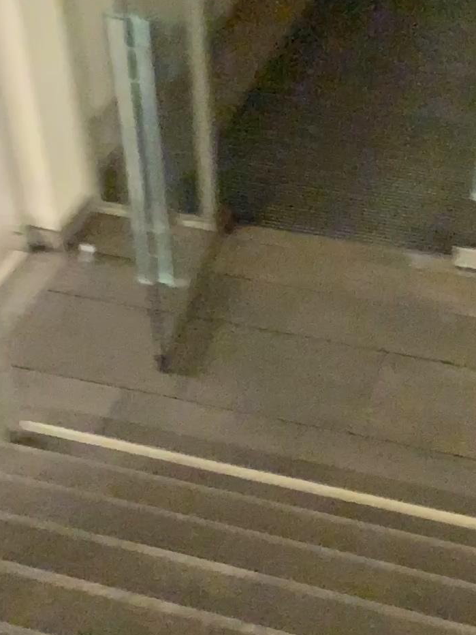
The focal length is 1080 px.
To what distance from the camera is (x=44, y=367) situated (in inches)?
187

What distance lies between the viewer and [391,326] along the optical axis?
4934 mm

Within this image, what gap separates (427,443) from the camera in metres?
4.28

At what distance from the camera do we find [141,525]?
336 cm

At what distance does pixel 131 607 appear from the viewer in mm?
2782

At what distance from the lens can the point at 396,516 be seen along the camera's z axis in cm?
374

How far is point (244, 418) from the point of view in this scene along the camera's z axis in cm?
441

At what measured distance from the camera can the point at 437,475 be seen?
4.10 metres
